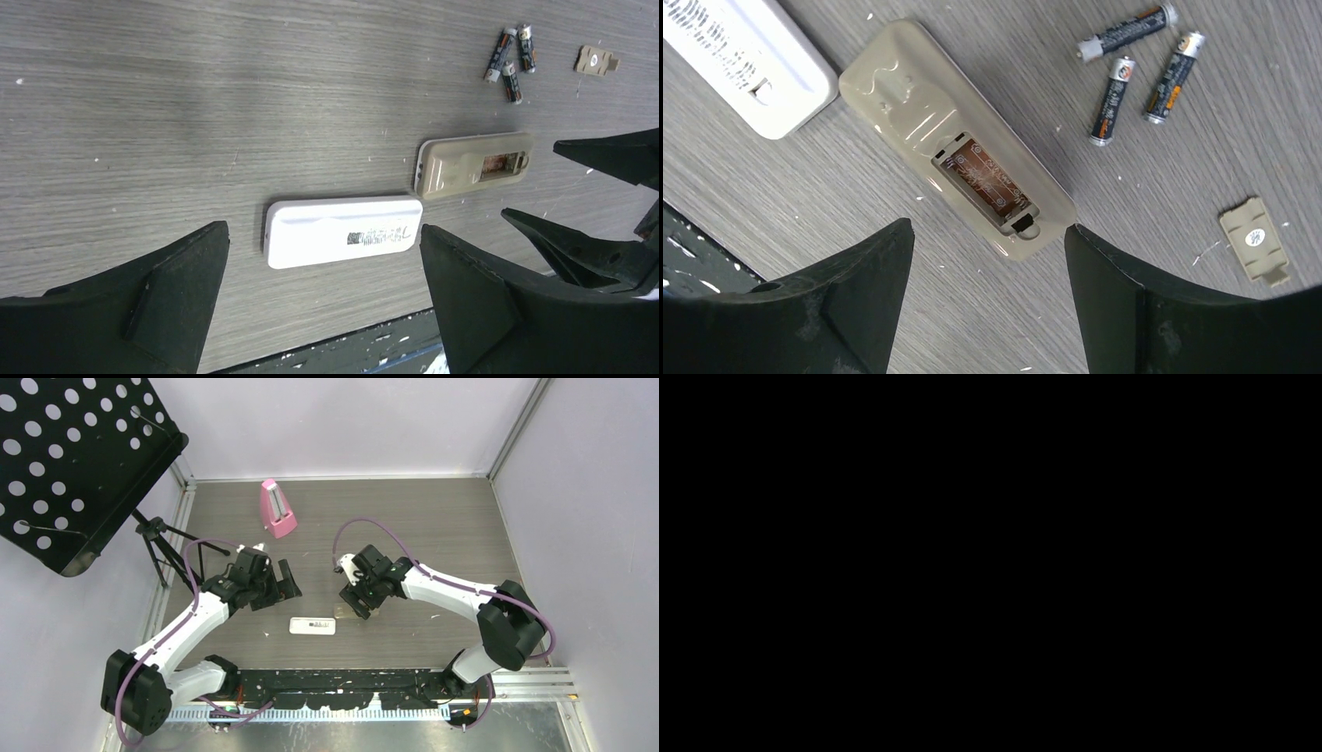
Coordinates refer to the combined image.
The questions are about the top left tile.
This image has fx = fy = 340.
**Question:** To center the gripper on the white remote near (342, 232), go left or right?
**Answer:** right

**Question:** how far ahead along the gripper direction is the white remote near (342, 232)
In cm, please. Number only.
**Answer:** 5.1

